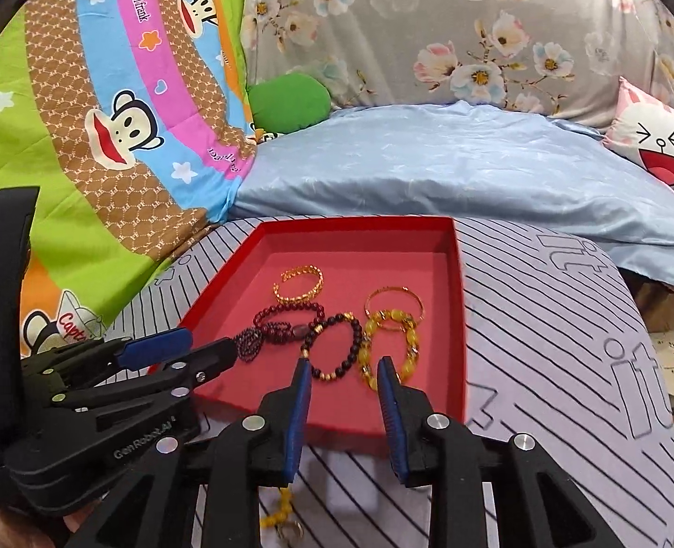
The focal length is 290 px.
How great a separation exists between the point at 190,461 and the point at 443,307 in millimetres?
244

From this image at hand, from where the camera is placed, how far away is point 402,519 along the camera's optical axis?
12.7cm

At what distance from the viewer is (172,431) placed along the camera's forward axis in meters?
0.079

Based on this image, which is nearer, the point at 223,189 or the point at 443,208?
the point at 443,208

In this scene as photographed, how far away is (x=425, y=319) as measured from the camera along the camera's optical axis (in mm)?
252

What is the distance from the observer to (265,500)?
15.0cm

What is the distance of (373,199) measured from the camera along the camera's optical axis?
476 mm

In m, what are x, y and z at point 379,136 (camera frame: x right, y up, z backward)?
(0.110, 0.368, -0.706)

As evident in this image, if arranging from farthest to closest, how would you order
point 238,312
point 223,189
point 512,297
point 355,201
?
point 223,189 > point 355,201 > point 238,312 > point 512,297

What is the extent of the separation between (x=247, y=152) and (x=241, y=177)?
0.171 metres

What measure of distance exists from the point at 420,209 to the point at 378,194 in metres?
0.074

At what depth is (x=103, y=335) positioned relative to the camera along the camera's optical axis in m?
0.323

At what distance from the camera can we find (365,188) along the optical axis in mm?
472

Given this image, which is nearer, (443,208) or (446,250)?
(446,250)

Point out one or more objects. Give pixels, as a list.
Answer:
- dark bead bracelet [337,349]
- red tray [458,319]
- small gold ring [290,529]
- yellow bead bracelet [391,342]

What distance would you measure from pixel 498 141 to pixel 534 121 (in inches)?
15.60

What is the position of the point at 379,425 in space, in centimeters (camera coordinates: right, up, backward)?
(3.0, -10.5, -18.1)

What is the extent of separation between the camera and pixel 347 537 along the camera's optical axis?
0.403 ft
